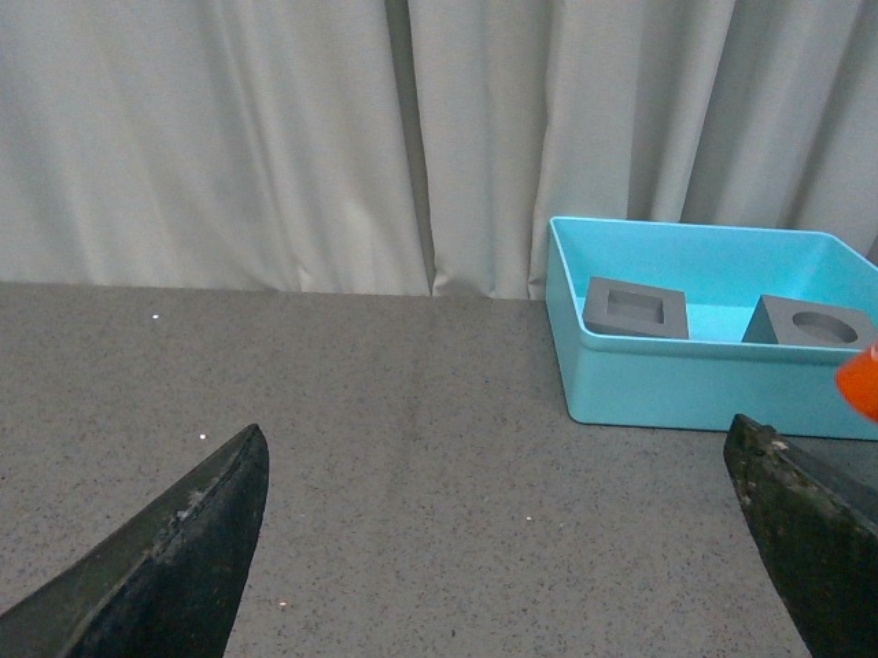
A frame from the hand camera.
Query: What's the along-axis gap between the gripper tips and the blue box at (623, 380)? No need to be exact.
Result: 29 centimetres
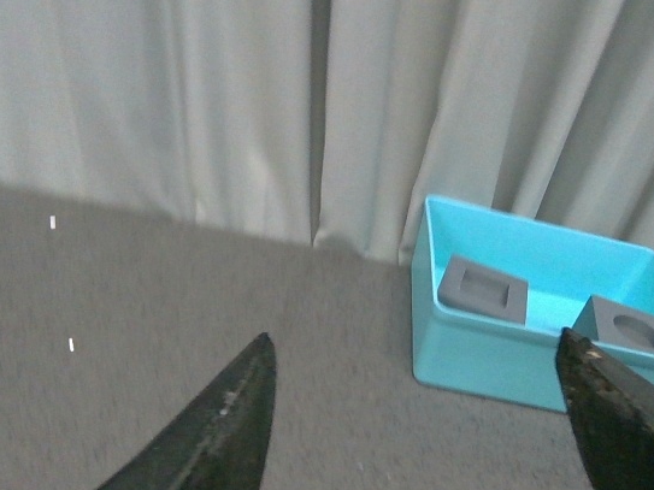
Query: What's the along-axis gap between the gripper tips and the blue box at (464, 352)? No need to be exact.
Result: 27 centimetres
